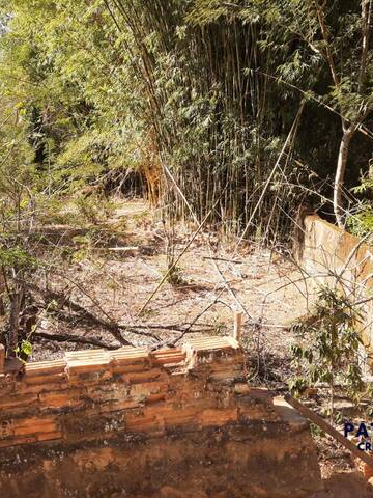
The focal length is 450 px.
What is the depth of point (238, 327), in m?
2.316
